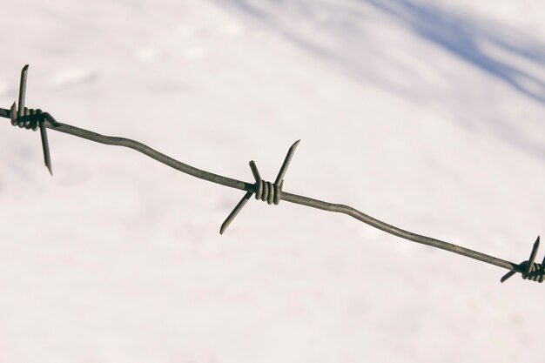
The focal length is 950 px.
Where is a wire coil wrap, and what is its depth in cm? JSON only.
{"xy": [28, 118], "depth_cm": 34.6}
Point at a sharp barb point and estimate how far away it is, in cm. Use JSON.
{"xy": [235, 211], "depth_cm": 34.9}
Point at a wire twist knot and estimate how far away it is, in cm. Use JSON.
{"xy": [32, 118], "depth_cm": 34.5}
